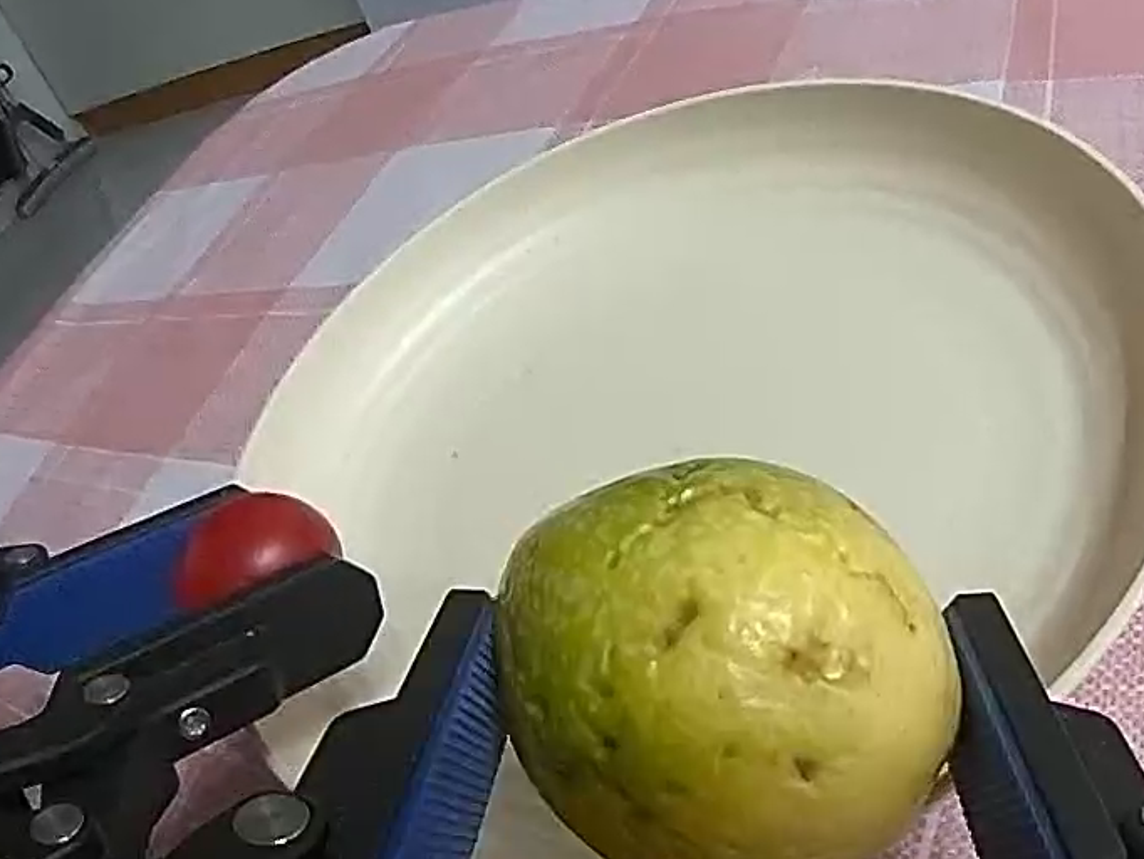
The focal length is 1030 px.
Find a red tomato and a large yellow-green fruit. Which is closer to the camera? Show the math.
Red tomato: pixel (257, 532), depth: about 13.2 cm
Large yellow-green fruit: pixel (723, 661), depth: about 9.0 cm
Compare the depths: 9.0 < 13.2
Closer: large yellow-green fruit
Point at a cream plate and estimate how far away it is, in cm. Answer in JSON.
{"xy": [920, 297], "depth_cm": 21.0}
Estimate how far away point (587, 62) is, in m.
0.377
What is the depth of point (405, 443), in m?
0.232
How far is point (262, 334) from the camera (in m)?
0.308
